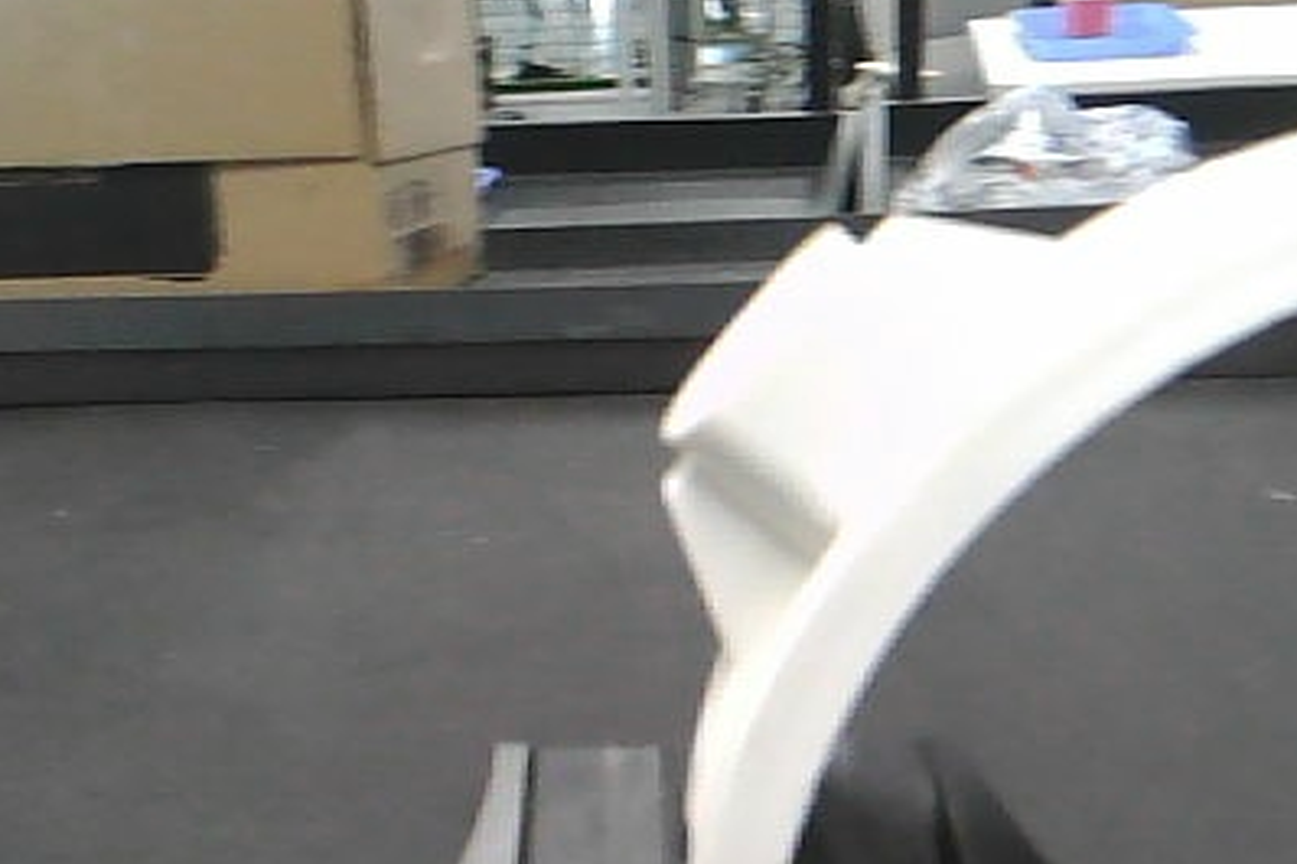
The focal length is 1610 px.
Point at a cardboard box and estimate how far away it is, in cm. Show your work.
Location: (343, 220)
Edges: (99, 171), (104, 295)
Size in pixels = √((104 - 99)² + (295 - 171)²) = 124 px
Real size ≈ 8.2 cm
Depth = focal length · real size / size in pixels = 1610 · 8.2 / 124 = 106.5 cm
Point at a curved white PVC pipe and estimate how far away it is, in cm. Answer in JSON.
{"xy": [914, 366], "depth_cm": 9.0}
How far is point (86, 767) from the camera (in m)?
0.702
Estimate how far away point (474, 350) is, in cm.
105.0
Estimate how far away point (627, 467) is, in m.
0.947
